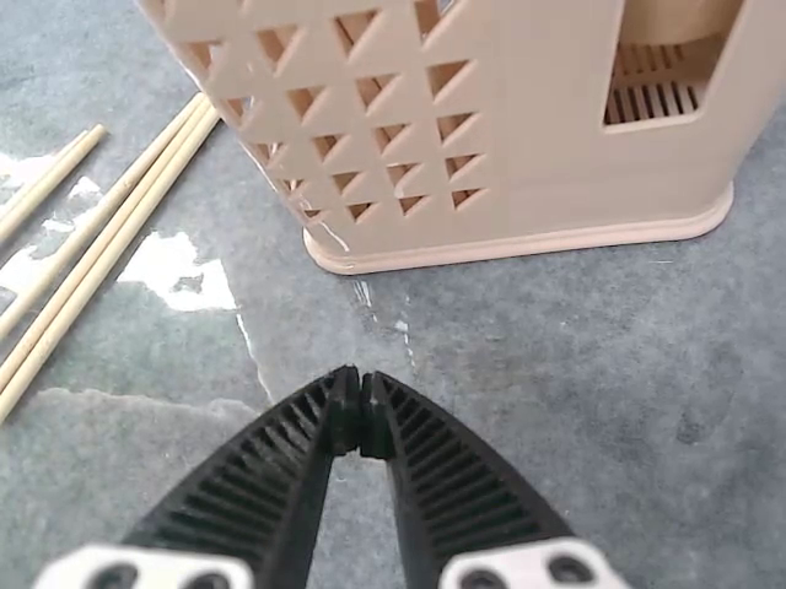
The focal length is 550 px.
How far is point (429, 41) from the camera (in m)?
0.110
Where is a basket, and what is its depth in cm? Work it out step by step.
Pixel: (491, 147)
Edges: (238, 137), (755, 137)
Apparent span = 755 - 238 = 517 px
True span ≈ 13.0 cm
Depth = focal length × true span / apparent span = 550 × 13.0 / 517 = 13.8 cm
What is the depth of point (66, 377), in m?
0.204
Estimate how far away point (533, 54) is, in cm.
11.3
